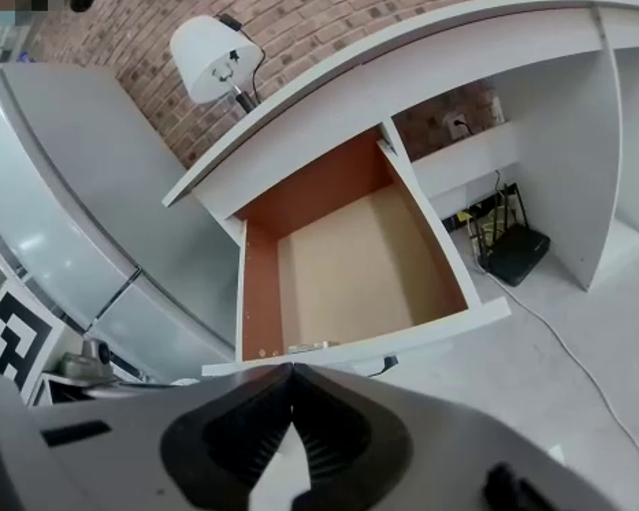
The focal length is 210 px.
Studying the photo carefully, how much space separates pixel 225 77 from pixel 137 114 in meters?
0.510

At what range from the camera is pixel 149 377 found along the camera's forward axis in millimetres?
660

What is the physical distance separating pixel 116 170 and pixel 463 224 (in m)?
1.375

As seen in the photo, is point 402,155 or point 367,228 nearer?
point 402,155

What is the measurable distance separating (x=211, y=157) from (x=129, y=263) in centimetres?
36.6

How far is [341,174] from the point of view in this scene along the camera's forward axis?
0.353m

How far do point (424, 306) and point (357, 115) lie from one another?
27.4cm

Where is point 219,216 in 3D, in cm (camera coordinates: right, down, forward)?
(-18.2, -7.3, 35.0)

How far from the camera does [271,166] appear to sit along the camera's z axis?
293mm

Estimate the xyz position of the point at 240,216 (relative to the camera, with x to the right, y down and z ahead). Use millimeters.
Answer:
(-157, -79, 389)

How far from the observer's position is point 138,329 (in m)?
0.443

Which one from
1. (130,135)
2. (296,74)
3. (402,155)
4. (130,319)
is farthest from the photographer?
(296,74)

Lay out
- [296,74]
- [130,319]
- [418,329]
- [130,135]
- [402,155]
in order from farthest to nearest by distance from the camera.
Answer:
[296,74] → [130,135] → [130,319] → [402,155] → [418,329]

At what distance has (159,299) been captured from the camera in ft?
1.328

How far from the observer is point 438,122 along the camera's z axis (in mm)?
721

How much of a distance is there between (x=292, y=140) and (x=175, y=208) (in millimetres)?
553

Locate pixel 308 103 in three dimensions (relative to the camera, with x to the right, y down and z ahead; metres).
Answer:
(-0.010, -0.202, 0.239)

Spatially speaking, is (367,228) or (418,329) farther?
(367,228)

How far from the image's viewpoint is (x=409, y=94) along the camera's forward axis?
23.1cm

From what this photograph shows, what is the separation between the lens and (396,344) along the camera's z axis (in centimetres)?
15.0

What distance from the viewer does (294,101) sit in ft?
0.746

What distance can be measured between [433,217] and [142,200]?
27.66 inches

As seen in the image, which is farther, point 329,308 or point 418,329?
point 329,308
